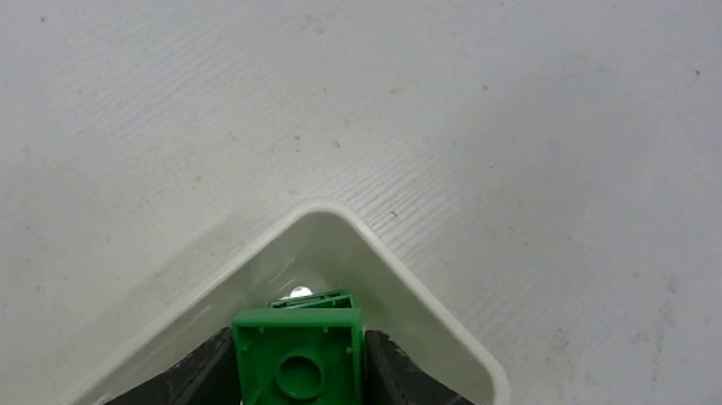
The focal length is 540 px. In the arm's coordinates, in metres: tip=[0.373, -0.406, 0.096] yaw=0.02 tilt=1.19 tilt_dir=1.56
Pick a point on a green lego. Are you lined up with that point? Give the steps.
Green lego: at (299, 356)
Spot straight below the gripper: (310, 341)
Error right in the image ≈ -0.003 m
Error up in the image ≈ -0.006 m
Image right, in the arm's axes = (cos(yaw), sin(yaw)) = (cos(0.02), sin(0.02)) = (1.000, 0.020)
Image up, in the arm's axes = (-sin(yaw), cos(yaw)) = (-0.020, 1.000)
Move = error right · image right + error up · image up = -0.003 · (1.000, 0.020) + (-0.006) · (-0.020, 1.000) = (-0.003, -0.006) m
Goal = tip + move = (0.373, -0.406) + (-0.003, -0.006) = (0.370, -0.412) m
Distance to move = √((-0.003)² + (-0.006)²) = 0.007 m
Lined up (within 0.02 m)? 0.007 < 0.02, so yes
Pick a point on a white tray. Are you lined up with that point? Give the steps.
White tray: at (321, 248)
Spot straight below the gripper: (310, 341)
Error right in the image ≈ 0.006 m
Error up in the image ≈ 0.043 m
Image right, in the arm's axes = (cos(yaw), sin(yaw)) = (cos(0.02), sin(0.02)) = (1.000, 0.020)
Image up, in the arm's axes = (-sin(yaw), cos(yaw)) = (-0.020, 1.000)
Move = error right · image right + error up · image up = 0.006 · (1.000, 0.020) + 0.043 · (-0.020, 1.000) = (0.005, 0.043) m
Goal = tip + move = (0.373, -0.406) + (0.005, 0.043) = (0.378, -0.363) m
Distance to move = √(0.005² + 0.043²) = 0.043 m
Lined up (within 0.02 m)? 0.043 ≥ 0.02, so no
